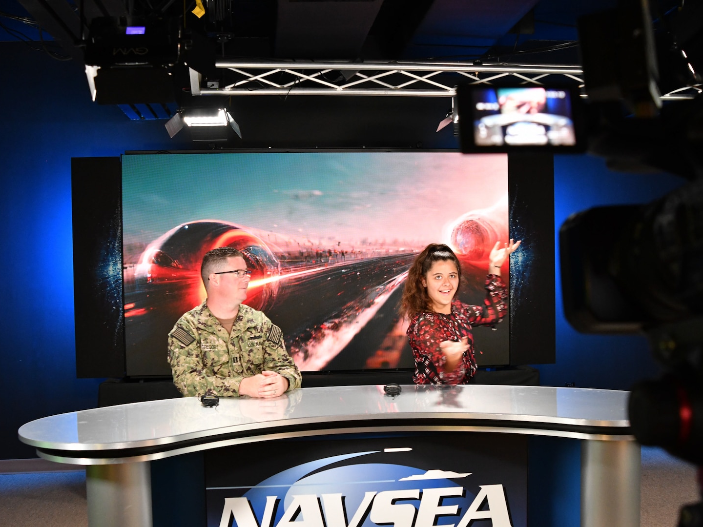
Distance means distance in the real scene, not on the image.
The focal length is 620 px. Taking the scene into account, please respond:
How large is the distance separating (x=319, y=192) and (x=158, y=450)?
3.30 m

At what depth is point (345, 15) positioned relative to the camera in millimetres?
3795

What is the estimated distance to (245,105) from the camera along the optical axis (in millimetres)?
5295

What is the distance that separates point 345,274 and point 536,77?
219 cm

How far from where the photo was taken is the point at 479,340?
16.9 ft

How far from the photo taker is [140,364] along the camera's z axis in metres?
4.98

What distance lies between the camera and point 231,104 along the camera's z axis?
5.28 m

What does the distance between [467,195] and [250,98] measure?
2.04m

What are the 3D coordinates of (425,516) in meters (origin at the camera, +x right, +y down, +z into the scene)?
(0.30, 1.02, 2.47)

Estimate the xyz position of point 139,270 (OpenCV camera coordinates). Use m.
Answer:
(-1.70, 0.06, 5.00)

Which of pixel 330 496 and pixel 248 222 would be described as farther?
pixel 248 222

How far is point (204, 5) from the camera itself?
13.6ft

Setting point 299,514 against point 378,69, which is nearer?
point 299,514

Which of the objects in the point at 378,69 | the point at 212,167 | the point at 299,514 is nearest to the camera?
the point at 299,514

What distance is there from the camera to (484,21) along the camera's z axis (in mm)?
4048

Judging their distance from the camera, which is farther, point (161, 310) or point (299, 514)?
point (161, 310)

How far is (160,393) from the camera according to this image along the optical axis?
4.85 m

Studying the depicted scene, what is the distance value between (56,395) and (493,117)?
517 cm

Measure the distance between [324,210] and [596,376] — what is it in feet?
9.61

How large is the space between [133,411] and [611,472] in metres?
1.96

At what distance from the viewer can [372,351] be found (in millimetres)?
5173

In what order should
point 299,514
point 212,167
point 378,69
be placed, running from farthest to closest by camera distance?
point 212,167 → point 378,69 → point 299,514

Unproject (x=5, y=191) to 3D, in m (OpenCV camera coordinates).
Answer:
(-2.84, -0.60, 5.13)
